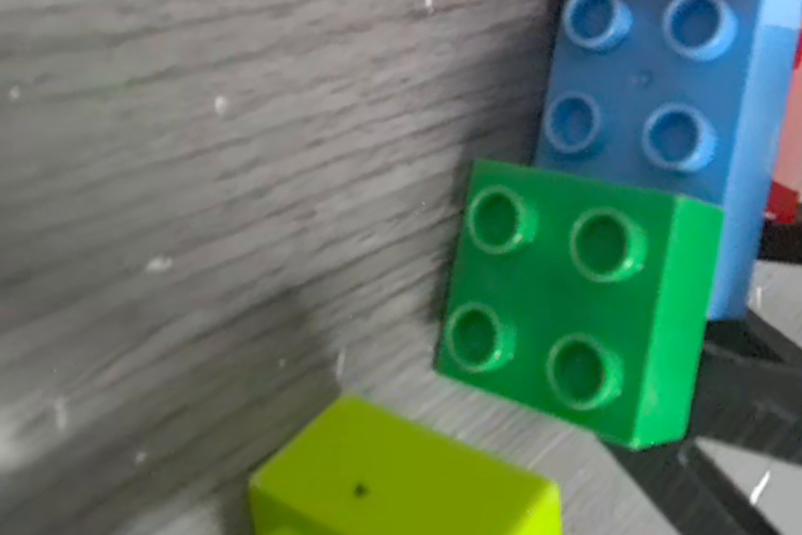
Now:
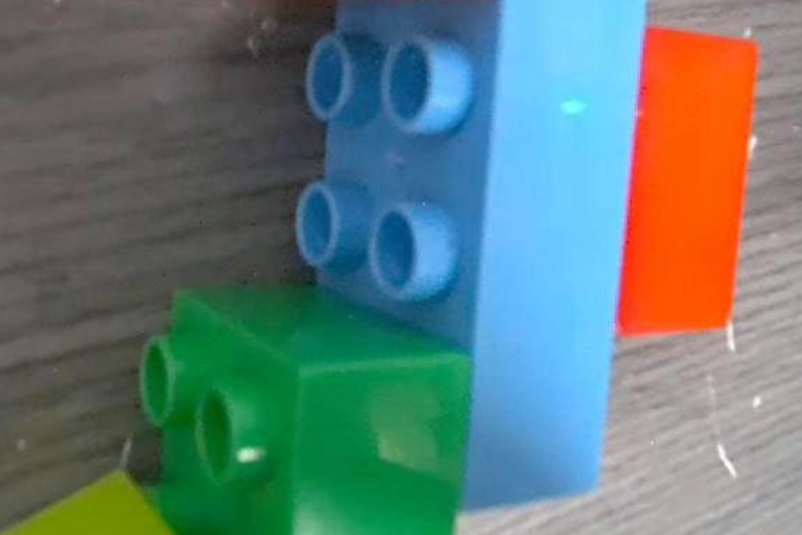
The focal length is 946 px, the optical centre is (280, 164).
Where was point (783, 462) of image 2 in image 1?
hidden
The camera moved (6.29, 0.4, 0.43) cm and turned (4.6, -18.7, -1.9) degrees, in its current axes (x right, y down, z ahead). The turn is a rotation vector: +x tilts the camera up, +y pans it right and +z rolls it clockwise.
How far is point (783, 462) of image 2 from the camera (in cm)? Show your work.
Same point in image 1: hidden, so can't triangulate
Estimated depth ≈ 16.9 cm
